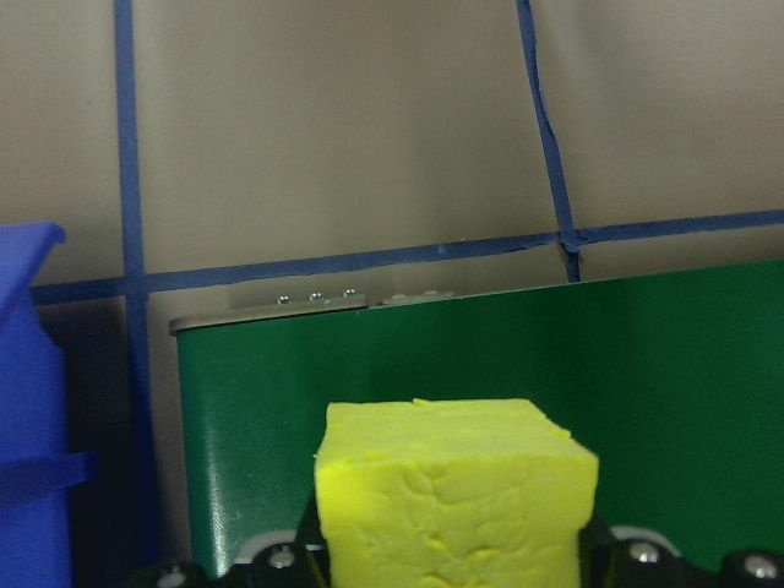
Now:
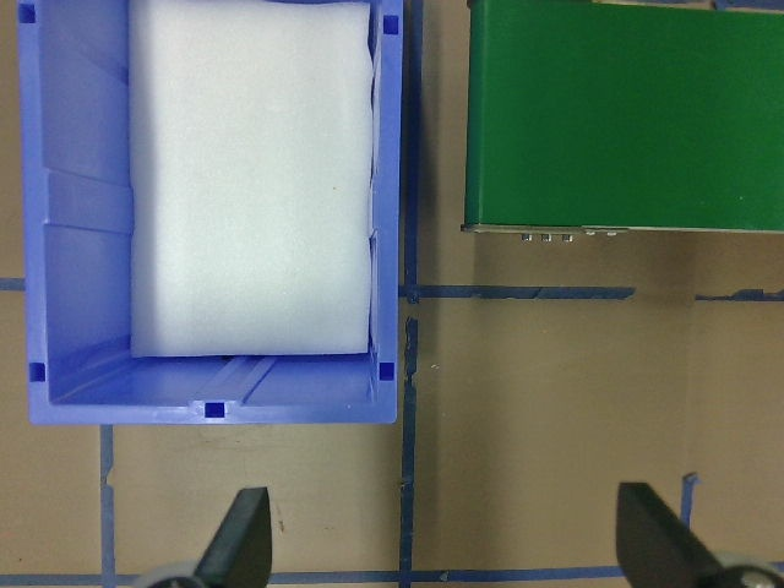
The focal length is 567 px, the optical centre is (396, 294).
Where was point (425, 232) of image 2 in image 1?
out of view
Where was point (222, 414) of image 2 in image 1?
out of view
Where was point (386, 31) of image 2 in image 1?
out of view
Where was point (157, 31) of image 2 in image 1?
out of view
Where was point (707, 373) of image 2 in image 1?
out of view
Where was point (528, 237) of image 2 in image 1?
out of view
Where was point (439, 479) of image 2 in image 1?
out of view
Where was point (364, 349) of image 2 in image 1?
out of view
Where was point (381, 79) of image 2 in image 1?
out of view
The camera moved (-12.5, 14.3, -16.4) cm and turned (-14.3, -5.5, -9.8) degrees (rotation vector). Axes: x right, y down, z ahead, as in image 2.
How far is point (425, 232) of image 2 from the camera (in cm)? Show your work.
Match in image 1: out of view, so can't triangulate
Depth ≈ 44.9 cm
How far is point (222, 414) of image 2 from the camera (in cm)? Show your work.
Match in image 1: out of view, so can't triangulate
Depth ≈ 31.4 cm
